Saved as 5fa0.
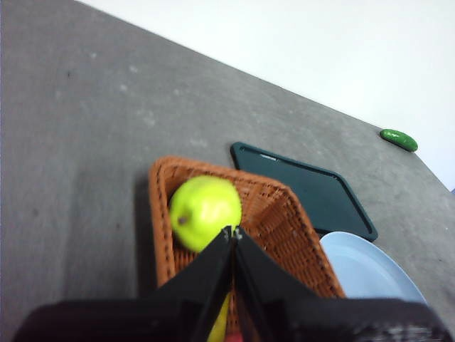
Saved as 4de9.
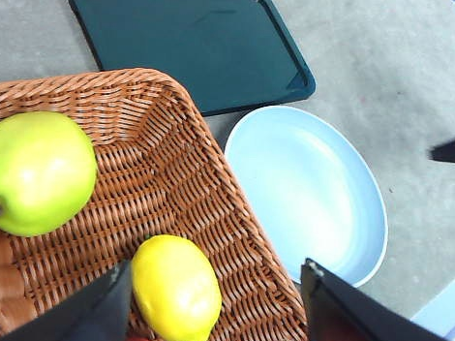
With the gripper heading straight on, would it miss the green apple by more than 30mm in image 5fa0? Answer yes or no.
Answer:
yes
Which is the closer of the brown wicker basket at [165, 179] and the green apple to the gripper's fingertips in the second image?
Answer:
the green apple
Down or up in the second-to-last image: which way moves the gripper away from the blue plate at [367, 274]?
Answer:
up
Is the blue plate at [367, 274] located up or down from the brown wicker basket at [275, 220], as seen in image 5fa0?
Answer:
down
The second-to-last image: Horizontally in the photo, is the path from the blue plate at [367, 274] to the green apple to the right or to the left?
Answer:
left
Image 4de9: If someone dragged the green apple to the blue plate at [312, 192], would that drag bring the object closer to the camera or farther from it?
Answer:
farther
